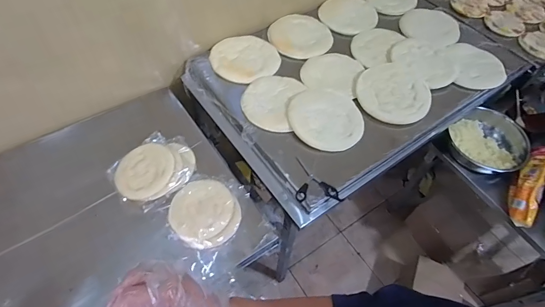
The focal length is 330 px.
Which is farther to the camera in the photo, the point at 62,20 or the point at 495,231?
the point at 495,231

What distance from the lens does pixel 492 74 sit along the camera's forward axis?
103.7cm

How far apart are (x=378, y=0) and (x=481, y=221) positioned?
1.09m

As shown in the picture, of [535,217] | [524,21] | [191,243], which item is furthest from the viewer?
[524,21]

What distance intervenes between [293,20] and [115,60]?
0.58 meters

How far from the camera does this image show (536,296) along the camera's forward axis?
1.07 m

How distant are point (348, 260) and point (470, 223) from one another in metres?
0.60

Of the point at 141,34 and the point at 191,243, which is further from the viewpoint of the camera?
the point at 141,34

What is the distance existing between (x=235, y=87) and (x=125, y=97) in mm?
338

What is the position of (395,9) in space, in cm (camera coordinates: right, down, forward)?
(45.7, -53.2, 121.9)

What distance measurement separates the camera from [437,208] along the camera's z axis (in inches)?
56.98

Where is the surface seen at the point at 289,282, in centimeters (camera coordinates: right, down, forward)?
(7.2, 55.3, 141.7)

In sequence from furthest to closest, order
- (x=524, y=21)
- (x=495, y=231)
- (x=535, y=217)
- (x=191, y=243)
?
(x=495, y=231) → (x=524, y=21) → (x=535, y=217) → (x=191, y=243)

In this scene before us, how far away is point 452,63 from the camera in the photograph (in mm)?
1051

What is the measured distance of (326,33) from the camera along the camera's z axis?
3.617ft

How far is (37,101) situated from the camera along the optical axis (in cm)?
86.1

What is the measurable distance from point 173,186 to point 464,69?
97.0 cm

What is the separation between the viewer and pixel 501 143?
3.842ft

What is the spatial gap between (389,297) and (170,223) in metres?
1.06

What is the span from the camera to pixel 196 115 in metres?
1.12

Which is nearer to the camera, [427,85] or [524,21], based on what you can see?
[427,85]

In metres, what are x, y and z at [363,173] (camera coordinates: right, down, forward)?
(0.232, 0.051, 0.836)

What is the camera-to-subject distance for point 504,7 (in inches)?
55.34
